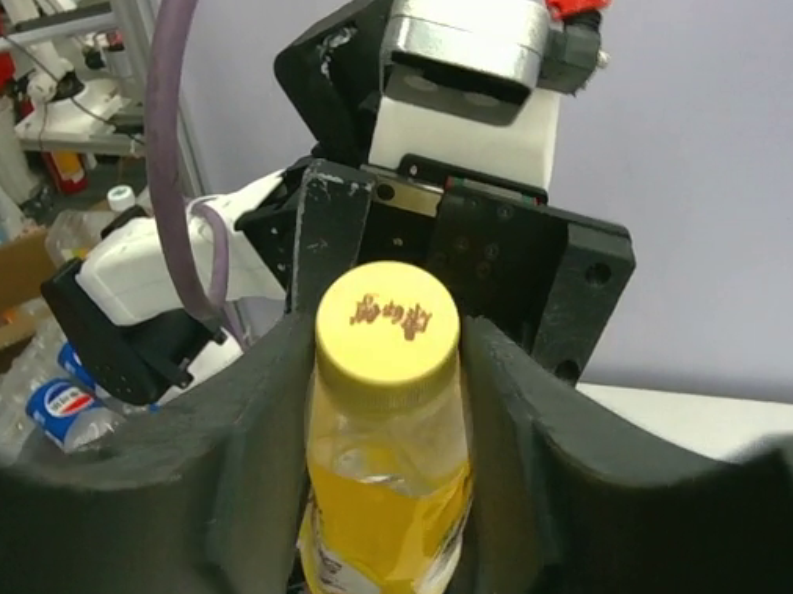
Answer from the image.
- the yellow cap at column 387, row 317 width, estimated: 2.8 cm
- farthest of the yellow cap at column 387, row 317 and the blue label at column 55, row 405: the blue label
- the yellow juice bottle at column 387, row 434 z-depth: 14.4 cm
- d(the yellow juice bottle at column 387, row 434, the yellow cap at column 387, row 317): 2.6 cm
